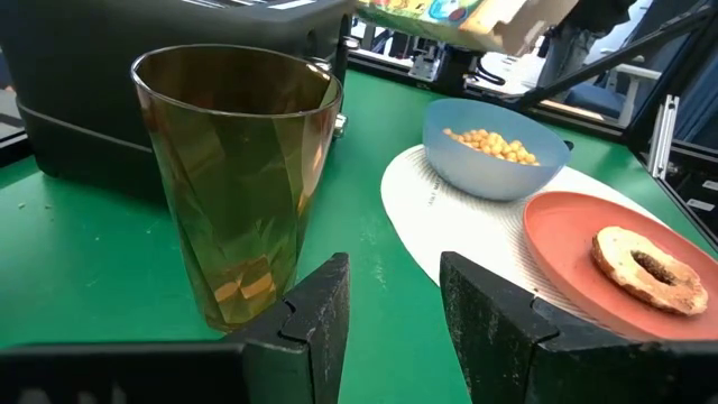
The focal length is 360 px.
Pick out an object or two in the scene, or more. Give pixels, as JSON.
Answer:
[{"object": "amber glass", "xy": [236, 181]}]

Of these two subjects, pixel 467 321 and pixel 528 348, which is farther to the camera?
pixel 467 321

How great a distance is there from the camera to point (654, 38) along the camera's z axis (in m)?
0.59

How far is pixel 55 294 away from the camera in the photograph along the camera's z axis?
22.8 cm

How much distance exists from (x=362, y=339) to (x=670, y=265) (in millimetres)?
322

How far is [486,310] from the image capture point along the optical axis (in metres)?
0.07

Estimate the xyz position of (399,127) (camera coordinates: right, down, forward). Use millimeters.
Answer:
(56, -117, 543)

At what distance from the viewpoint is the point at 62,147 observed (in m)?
0.29

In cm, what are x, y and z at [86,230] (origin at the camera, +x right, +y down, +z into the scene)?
(-20.8, 1.9, 27.2)

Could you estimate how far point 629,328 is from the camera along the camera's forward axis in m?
0.26

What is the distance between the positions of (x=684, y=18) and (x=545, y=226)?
1.606ft

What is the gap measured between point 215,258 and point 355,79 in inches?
22.54

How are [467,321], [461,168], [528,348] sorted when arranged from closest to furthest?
[528,348], [467,321], [461,168]

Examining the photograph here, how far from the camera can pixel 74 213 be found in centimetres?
28.2

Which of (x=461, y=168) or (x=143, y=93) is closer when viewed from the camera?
(x=143, y=93)

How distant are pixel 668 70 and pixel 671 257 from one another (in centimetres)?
44.8

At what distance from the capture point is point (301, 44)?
0.26 m

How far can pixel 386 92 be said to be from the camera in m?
0.66
